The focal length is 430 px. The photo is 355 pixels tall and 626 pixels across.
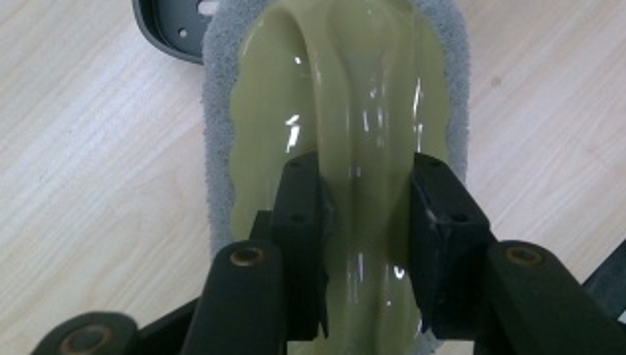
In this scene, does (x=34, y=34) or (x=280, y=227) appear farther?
(x=34, y=34)

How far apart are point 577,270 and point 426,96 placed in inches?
10.39

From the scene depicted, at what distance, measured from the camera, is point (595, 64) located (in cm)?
26.4

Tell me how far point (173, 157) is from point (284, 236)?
0.180 metres

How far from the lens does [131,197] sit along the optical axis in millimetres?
239

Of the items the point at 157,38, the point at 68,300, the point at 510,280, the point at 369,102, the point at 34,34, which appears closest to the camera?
the point at 510,280

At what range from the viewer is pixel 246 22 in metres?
0.098

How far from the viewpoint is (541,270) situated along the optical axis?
6.8 cm

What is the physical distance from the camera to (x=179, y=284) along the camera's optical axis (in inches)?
10.01

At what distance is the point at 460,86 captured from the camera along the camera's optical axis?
4.55 inches

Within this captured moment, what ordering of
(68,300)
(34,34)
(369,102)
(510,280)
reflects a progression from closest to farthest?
1. (510,280)
2. (369,102)
3. (34,34)
4. (68,300)

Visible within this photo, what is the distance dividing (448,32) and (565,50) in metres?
0.199

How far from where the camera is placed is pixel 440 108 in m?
0.104

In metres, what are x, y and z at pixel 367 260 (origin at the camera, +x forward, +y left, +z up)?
(0.093, -0.012, -0.018)

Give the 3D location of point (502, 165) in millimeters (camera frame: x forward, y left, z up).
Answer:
(269, -120, 8)

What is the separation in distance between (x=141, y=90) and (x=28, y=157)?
69 mm

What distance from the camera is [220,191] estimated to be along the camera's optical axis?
0.113 metres

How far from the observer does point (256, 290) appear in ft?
0.210

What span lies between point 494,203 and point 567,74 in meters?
0.092

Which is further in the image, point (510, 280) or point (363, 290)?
point (363, 290)

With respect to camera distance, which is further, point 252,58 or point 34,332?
point 34,332

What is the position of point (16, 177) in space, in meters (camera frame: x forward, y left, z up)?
(0.228, 0.156, 0.000)

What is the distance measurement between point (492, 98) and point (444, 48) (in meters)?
0.171
